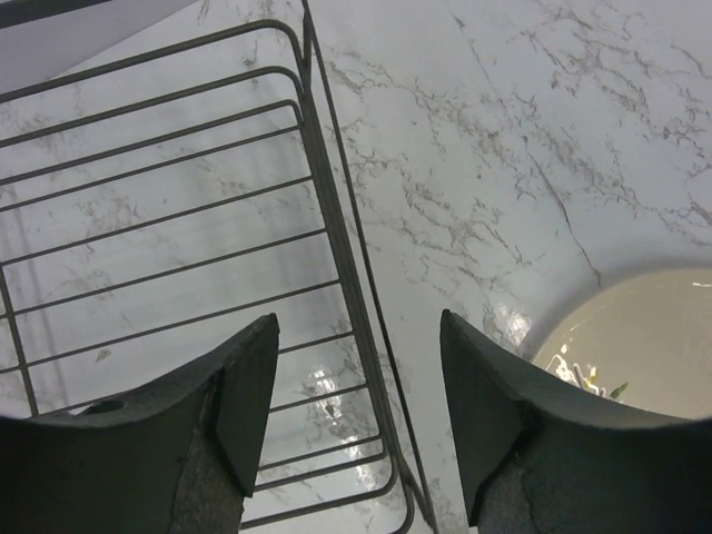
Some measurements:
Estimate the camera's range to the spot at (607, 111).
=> 26.7 cm
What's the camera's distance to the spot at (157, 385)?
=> 8.7 cm
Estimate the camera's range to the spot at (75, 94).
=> 27.3 cm
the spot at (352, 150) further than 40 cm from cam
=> No
